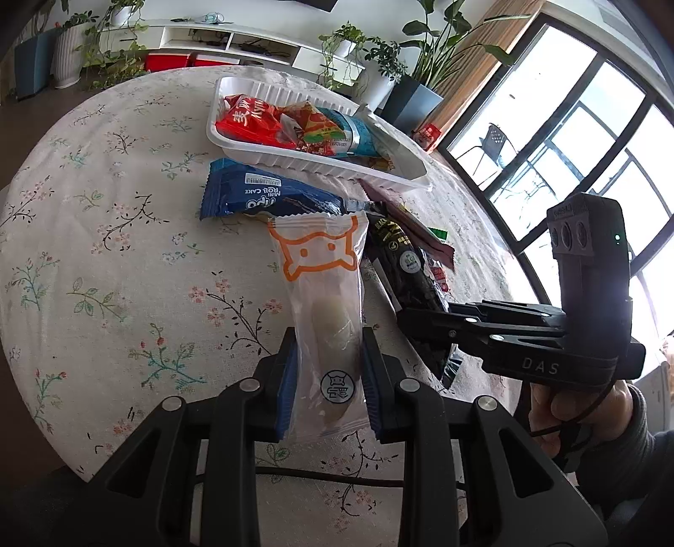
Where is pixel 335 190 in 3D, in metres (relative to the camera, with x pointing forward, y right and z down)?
(0.257, 0.007, -0.081)

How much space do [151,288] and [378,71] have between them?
2241 millimetres

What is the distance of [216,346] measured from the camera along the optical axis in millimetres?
129

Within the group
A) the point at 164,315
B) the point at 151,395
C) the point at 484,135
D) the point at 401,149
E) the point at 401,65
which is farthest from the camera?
the point at 484,135

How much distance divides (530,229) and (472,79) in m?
1.544

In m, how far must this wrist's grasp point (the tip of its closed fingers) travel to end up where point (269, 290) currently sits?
0.055

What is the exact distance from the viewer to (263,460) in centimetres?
10.2

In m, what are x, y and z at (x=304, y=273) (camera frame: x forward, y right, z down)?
(0.113, -0.010, 0.001)

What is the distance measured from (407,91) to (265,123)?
7.226 feet

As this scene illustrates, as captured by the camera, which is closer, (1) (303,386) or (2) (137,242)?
(1) (303,386)

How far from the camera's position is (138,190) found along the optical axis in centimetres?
15.6

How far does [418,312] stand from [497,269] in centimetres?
27.7

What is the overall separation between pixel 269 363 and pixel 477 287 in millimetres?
282

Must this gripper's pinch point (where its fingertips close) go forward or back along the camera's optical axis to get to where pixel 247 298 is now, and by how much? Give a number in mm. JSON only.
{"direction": "forward", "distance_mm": 24}

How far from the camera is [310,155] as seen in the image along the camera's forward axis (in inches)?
8.69

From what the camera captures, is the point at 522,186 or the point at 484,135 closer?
the point at 522,186

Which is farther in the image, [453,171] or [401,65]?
[453,171]

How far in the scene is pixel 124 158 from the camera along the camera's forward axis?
164mm

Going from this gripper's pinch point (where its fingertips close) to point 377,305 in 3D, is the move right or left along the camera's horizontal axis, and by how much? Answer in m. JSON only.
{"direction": "right", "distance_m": 0.037}

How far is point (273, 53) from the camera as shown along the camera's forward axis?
1444mm

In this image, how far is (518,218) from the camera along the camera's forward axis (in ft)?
6.396

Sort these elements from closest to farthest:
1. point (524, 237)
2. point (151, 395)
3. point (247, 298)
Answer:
point (151, 395) < point (247, 298) < point (524, 237)

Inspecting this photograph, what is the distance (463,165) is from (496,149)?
45.3cm

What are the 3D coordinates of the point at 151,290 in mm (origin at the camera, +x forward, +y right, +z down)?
(127, -104, 12)

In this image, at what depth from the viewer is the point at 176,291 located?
135 millimetres

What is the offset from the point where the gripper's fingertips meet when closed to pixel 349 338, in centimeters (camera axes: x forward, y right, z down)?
(-2.1, 0.9, -0.5)

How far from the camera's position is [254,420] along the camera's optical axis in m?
0.065
